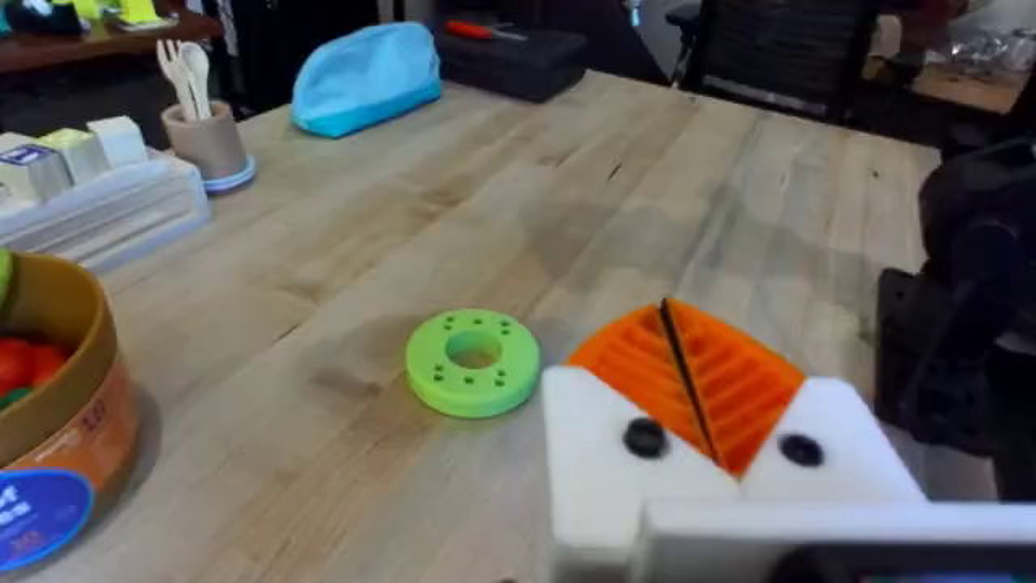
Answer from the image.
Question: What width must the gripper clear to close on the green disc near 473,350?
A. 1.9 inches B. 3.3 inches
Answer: B. 3.3 inches

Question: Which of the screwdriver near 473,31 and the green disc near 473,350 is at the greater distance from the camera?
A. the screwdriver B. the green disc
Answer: A. the screwdriver

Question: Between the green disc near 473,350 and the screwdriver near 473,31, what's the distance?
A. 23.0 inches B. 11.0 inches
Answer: A. 23.0 inches

